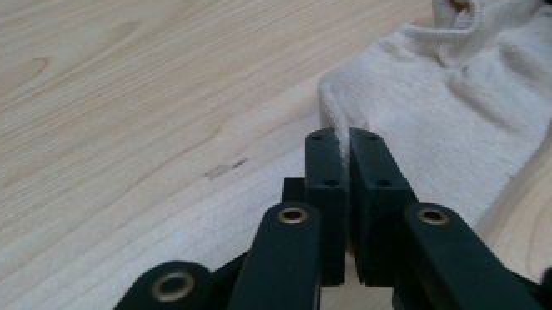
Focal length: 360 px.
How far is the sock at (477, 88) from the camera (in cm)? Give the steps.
True size ≈ 7.8 cm
Endpoints: (401, 26), (541, 140)
Size in pixels = sqrt((541 - 401)^2 + (140 - 26)^2) = 181 px
Depth = focal length * true size / size in pixels = 360 * 7.8 / 181 = 15.5 cm
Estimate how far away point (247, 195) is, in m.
0.151
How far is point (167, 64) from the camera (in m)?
0.191
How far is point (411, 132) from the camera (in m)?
0.139
